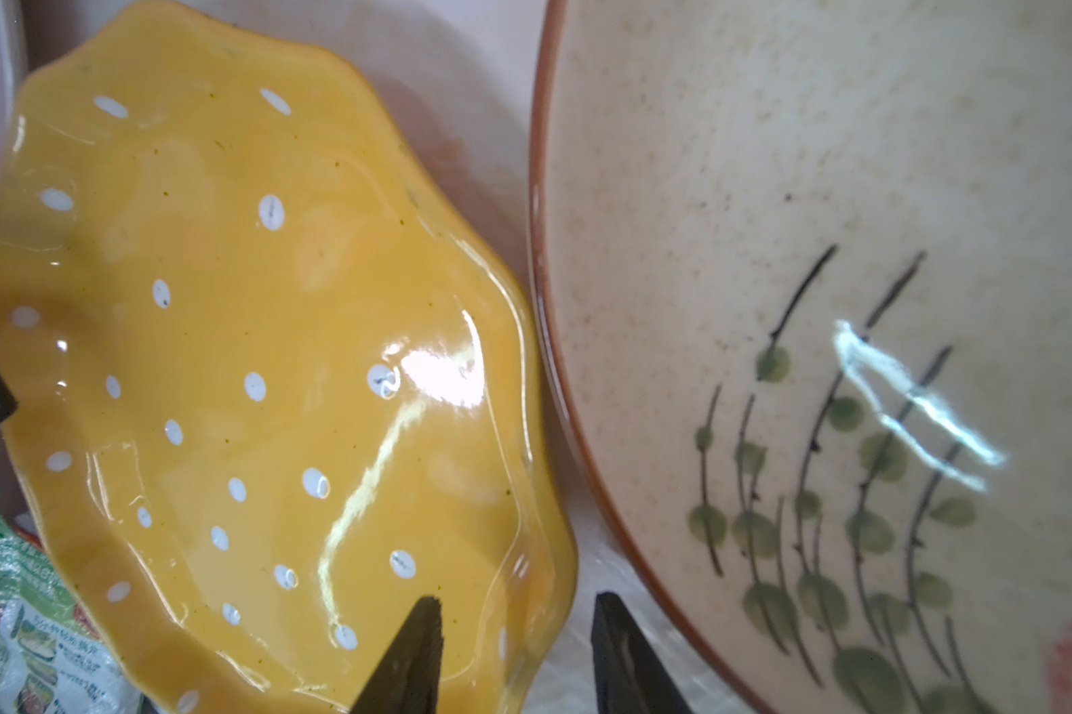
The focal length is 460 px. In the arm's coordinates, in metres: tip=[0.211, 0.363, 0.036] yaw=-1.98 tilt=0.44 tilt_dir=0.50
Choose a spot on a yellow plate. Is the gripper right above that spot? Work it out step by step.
Yellow plate: pixel (262, 343)
Going straight down, the gripper lands at: (523, 604)
Offset right in the picture ≈ -0.078 m
Offset up in the picture ≈ 0.049 m
Picture right, in the arm's axes = (cos(yaw), sin(yaw)) = (cos(-1.98), sin(-1.98)) = (-0.398, -0.917)
Picture up, in the arm's axes = (-sin(yaw), cos(yaw)) = (0.917, -0.398)
Move = offset right × picture right + offset up × picture up = -0.078 × (-0.398, -0.917) + 0.049 × (0.917, -0.398) = (0.076, 0.052) m
New position = tip + move = (0.211, 0.363) + (0.076, 0.052) = (0.287, 0.415) m
Distance to move = √(0.076² + 0.052²) = 0.092 m
Lined up (within 0.02 m)? 0.092 ≥ 0.02, so no
